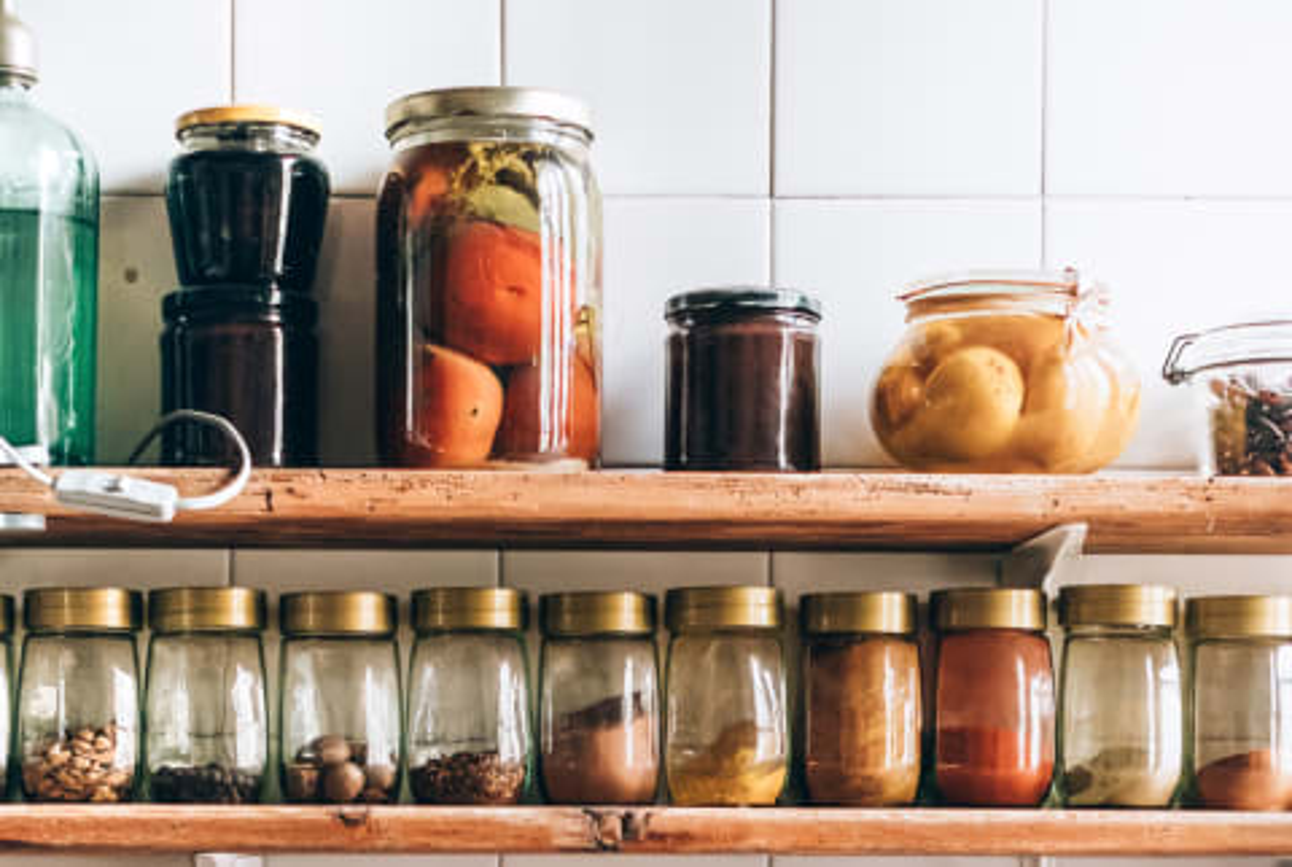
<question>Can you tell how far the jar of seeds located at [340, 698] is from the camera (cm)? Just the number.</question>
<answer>125.7</answer>
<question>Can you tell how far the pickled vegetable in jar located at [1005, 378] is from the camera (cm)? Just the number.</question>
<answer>121.0</answer>
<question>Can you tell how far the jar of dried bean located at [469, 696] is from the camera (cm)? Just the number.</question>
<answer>125.9</answer>
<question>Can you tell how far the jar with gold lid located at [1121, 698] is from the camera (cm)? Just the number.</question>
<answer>125.4</answer>
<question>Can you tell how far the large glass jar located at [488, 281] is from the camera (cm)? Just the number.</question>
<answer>121.2</answer>
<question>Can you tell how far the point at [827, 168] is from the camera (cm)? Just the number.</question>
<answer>137.7</answer>
